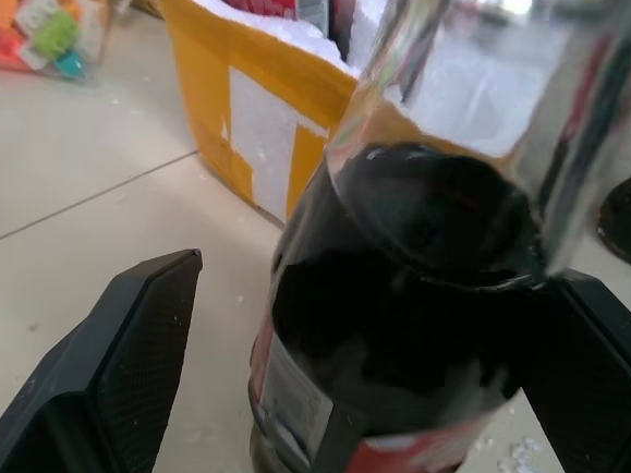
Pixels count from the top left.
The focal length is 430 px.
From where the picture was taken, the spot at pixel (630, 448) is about 61 mm away.
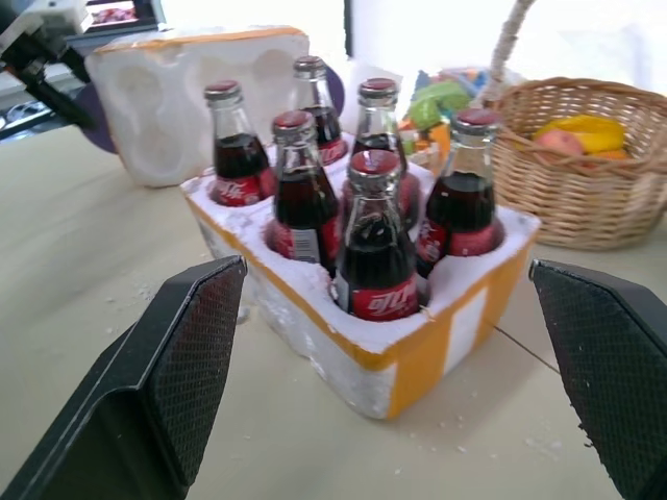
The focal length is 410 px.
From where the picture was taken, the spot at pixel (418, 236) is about 278 mm away.
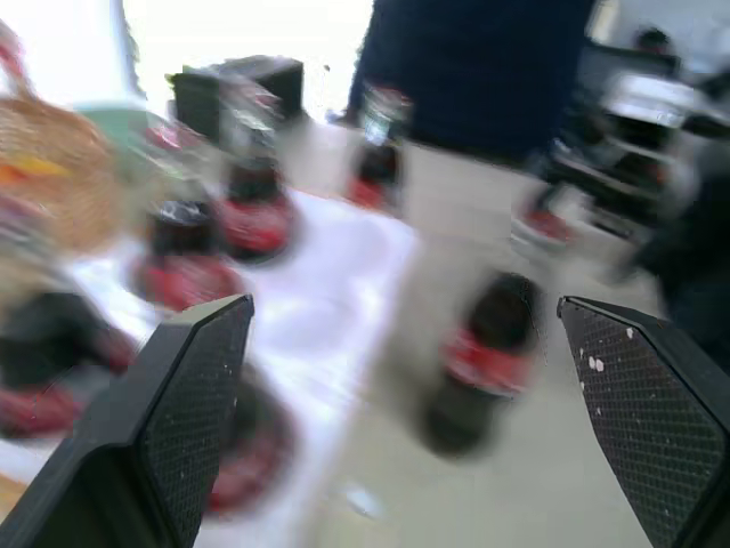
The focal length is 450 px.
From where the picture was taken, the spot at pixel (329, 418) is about 205 mm away.
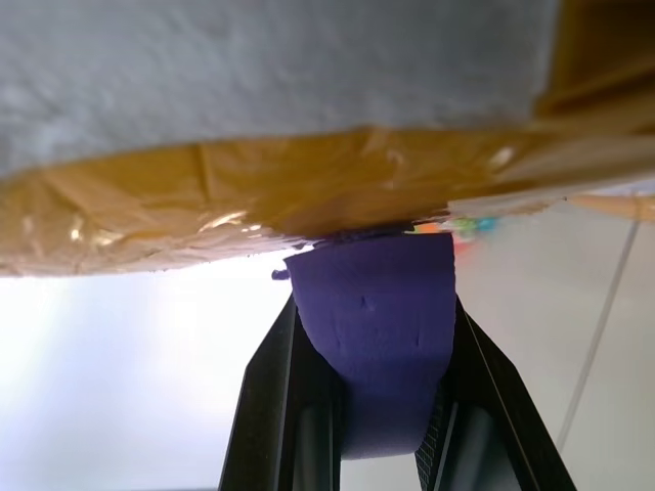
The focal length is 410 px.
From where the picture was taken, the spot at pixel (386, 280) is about 61 mm away.
